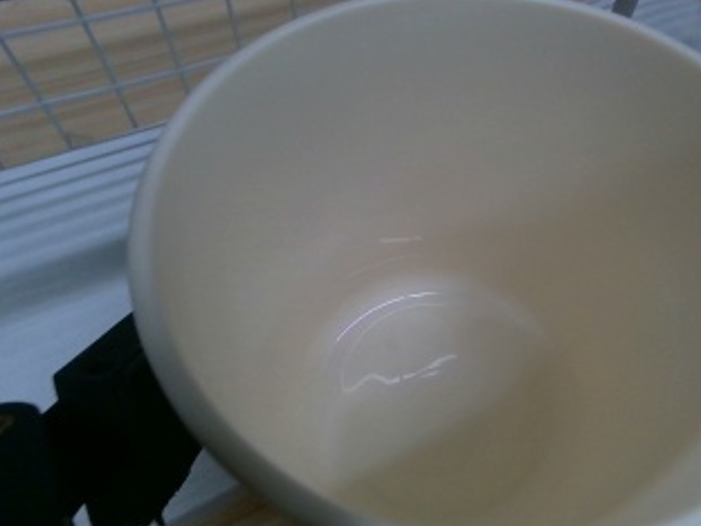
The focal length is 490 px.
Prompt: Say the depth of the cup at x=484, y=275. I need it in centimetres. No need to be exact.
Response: 13

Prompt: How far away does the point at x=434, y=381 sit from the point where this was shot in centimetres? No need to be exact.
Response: 12

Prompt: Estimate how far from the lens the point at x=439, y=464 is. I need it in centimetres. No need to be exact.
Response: 10

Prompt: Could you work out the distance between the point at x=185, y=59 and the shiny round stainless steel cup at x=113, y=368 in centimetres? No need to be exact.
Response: Shiny round stainless steel cup not found

